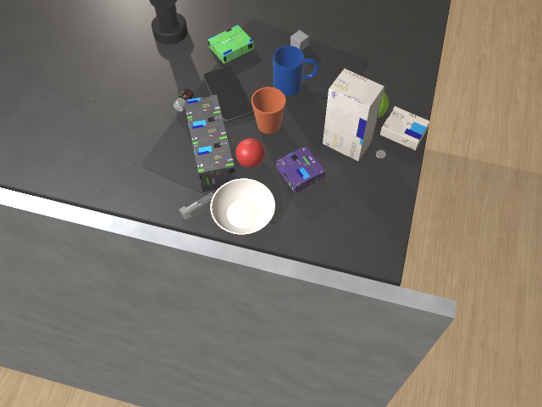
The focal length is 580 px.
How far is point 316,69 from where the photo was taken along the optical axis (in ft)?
4.328

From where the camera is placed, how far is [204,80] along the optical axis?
137.0 cm

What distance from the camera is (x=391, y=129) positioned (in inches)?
49.59

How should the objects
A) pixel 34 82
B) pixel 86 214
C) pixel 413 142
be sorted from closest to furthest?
1. pixel 86 214
2. pixel 413 142
3. pixel 34 82

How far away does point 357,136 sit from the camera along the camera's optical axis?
1.185m

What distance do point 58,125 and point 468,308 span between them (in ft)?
4.594

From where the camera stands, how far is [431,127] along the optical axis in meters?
2.313

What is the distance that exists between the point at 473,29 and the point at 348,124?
173.4 cm

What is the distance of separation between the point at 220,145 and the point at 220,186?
8.6 centimetres

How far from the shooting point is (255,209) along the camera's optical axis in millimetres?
1186

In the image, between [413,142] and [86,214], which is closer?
[86,214]

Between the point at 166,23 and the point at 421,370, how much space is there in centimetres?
128.0

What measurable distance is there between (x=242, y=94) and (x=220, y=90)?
53mm

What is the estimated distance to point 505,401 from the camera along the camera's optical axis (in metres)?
1.769

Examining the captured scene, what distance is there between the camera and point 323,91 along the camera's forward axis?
1350 millimetres

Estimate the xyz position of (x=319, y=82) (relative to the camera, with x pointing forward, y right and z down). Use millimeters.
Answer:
(1365, 115, -286)

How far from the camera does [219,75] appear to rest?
4.485 feet

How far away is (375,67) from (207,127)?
460 millimetres

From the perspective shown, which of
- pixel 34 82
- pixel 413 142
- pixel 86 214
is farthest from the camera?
pixel 34 82

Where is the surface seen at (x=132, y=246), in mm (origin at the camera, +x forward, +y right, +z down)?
(674, -160, 50)

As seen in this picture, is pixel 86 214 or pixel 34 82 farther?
pixel 34 82

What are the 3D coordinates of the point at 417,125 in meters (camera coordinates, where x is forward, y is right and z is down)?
(1.265, 0.322, -0.173)

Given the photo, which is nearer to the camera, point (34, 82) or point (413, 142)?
point (413, 142)
